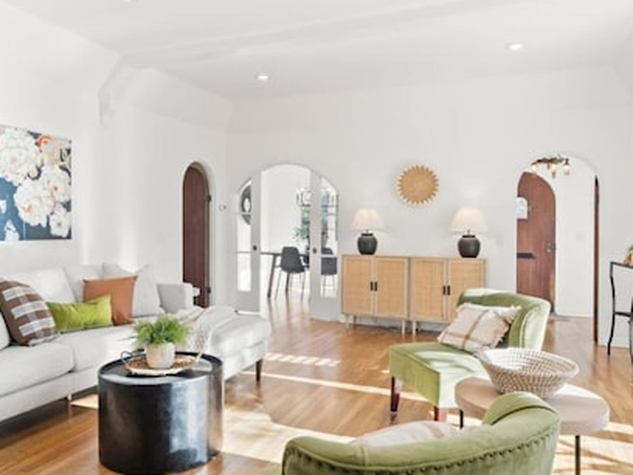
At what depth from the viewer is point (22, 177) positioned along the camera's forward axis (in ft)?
14.0

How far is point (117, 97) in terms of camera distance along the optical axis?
5.21 meters

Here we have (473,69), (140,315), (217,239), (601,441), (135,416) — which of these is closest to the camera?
(135,416)

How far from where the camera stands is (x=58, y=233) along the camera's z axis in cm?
462

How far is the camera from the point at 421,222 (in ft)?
21.2

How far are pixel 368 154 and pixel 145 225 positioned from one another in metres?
2.77

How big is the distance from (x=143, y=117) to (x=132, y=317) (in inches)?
98.7

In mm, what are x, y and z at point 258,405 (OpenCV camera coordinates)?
(-391, 1120, 3636)

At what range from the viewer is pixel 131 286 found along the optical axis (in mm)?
4245

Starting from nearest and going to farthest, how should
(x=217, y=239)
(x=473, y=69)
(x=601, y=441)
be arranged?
(x=601, y=441)
(x=473, y=69)
(x=217, y=239)

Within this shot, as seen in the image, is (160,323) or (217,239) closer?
(160,323)

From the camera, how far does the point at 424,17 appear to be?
3.97 metres

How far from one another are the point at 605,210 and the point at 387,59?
2.73m

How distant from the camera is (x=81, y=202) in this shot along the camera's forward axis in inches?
194

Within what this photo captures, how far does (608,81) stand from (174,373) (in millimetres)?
5138

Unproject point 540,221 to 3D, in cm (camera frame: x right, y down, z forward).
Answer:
(312, -23, 779)

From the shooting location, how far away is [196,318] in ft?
12.0

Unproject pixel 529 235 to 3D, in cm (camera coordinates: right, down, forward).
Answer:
(300, -4, 789)

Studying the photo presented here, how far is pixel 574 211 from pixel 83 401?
6431mm

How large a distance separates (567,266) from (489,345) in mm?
4777

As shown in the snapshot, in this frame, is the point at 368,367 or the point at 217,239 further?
the point at 217,239

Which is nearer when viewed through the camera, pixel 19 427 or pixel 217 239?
pixel 19 427

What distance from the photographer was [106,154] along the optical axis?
5238 millimetres
